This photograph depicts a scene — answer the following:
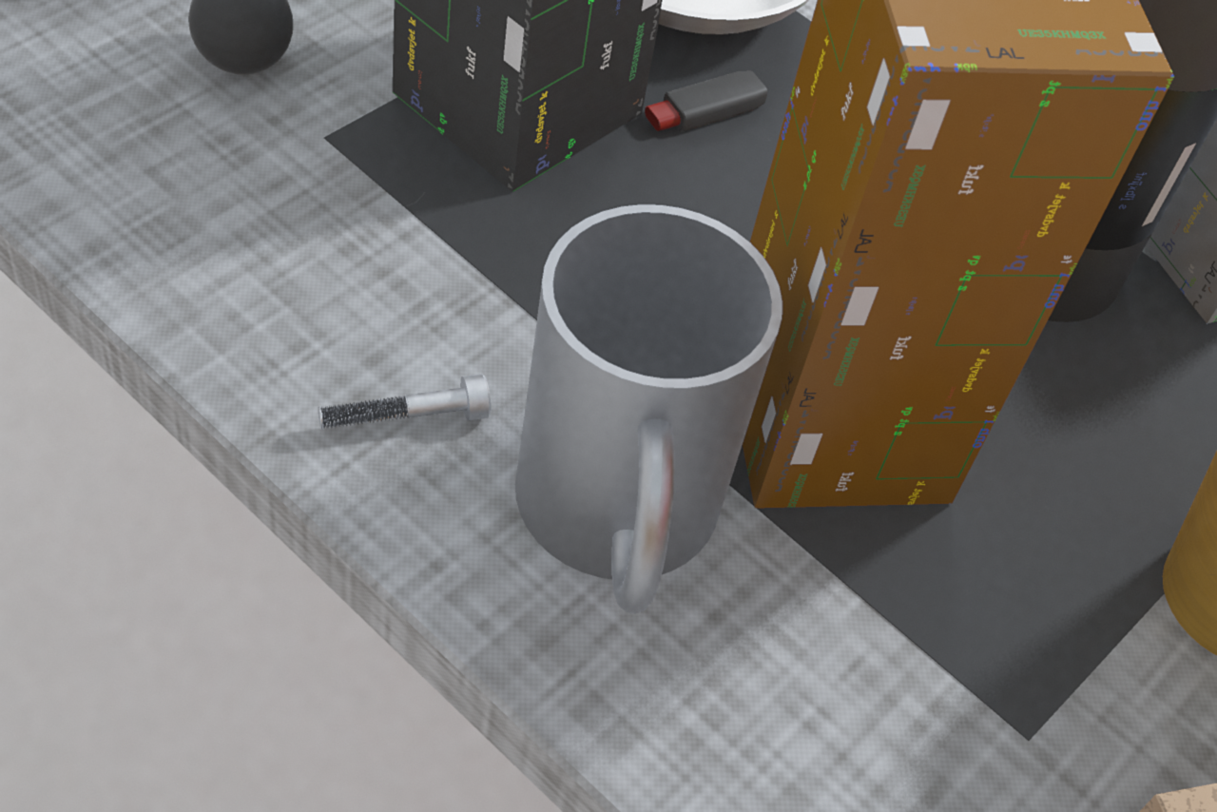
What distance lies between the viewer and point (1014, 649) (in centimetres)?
51.9

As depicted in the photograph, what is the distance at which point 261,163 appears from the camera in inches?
24.01

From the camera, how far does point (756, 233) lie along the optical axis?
1.746ft

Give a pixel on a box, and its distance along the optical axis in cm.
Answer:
[931, 228], 43.6 cm

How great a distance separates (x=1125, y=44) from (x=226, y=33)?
345 mm

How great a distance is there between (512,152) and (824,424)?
173 millimetres

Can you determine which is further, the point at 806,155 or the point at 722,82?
the point at 722,82

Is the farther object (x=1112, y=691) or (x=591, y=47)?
(x=591, y=47)

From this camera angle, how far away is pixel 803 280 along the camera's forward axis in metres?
0.478

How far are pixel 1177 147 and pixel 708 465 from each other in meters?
0.202

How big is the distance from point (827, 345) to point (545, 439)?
0.289ft

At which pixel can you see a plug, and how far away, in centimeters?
(707, 102), 64.5 centimeters

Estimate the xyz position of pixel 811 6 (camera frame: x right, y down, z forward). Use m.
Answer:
(0.089, -0.176, 0.708)

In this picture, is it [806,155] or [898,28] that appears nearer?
[898,28]

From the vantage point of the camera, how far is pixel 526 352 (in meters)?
0.570

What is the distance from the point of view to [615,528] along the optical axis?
0.493 meters

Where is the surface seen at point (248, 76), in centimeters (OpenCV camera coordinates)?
(-14.2, -13.0, 63.8)

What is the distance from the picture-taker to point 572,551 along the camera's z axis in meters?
0.510

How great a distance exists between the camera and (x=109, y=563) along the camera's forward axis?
152.7 centimetres
